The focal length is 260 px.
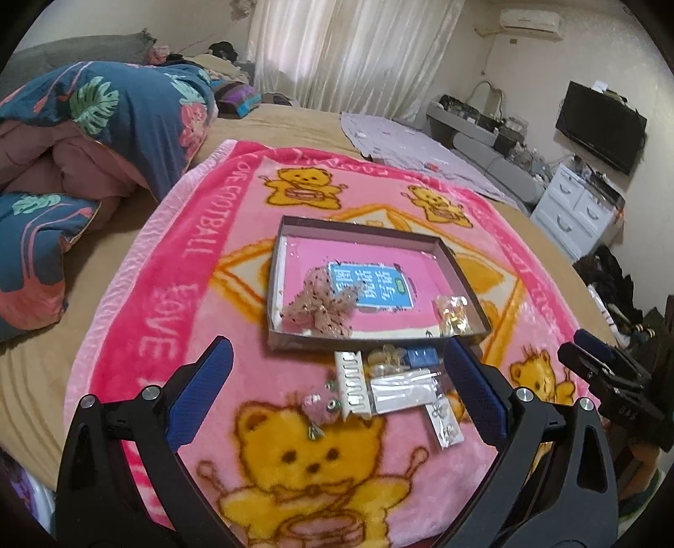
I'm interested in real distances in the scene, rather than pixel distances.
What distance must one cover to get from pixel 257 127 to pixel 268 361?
1.009 m

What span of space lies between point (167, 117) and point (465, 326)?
621 mm

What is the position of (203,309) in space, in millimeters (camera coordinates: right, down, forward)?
(-166, 51, 294)

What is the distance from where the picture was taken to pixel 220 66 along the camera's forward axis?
1529 millimetres

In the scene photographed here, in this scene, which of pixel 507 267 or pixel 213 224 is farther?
pixel 507 267

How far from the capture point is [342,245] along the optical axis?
17.67 inches

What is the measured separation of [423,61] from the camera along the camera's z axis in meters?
2.050

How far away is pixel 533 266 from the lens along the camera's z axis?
1.883 feet

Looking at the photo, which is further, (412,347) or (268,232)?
(268,232)

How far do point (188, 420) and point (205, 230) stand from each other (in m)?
0.400

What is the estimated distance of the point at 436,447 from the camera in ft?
0.703

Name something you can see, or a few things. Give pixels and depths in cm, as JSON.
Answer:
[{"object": "packet", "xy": [402, 390], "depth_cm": 24.9}, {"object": "blanket", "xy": [176, 294], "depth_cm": 30.0}, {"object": "white clip", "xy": [353, 385], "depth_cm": 23.1}, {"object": "box", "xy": [455, 271], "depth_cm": 42.4}, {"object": "pink bow", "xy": [324, 305], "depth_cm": 31.7}]

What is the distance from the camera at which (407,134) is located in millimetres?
1454

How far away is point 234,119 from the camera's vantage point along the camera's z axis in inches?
40.07

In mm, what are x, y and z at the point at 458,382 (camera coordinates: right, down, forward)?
(51, 47, 91)

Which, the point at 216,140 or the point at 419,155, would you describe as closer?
the point at 216,140

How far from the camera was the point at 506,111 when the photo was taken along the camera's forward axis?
6.061ft

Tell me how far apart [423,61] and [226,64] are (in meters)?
2.036
